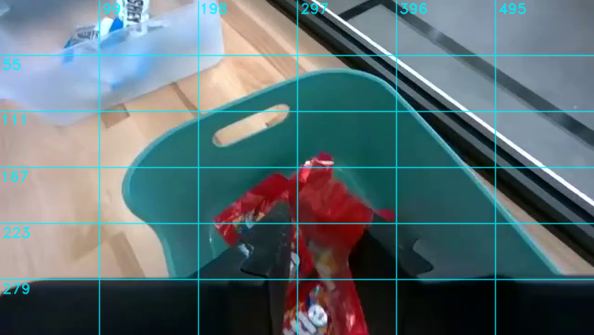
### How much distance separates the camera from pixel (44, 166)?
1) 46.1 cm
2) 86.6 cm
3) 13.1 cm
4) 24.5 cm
4)

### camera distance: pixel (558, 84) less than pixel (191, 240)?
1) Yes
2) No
2)

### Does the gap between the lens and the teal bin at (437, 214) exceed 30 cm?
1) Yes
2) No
2)

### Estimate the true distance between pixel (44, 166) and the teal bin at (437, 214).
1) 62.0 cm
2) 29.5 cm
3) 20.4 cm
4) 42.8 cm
2)

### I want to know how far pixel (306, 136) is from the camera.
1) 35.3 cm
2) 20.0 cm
2)

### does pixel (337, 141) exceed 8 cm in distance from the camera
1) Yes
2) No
1)

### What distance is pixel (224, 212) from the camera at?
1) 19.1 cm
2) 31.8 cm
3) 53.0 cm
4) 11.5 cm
1)

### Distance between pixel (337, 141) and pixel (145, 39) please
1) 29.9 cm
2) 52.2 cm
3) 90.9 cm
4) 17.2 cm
4)

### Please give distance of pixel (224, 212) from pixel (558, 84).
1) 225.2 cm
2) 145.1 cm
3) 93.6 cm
2)

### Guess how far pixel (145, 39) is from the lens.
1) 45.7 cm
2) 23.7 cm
2)

